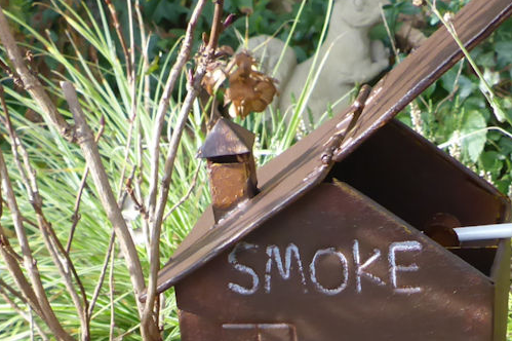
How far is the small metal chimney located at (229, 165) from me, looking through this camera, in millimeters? about 676 millimeters
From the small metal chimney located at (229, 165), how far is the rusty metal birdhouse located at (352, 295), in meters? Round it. about 0.09 meters
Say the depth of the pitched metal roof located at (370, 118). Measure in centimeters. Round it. about 61 centimeters
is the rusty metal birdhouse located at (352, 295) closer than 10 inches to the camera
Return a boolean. false
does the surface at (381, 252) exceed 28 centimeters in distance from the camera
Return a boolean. true
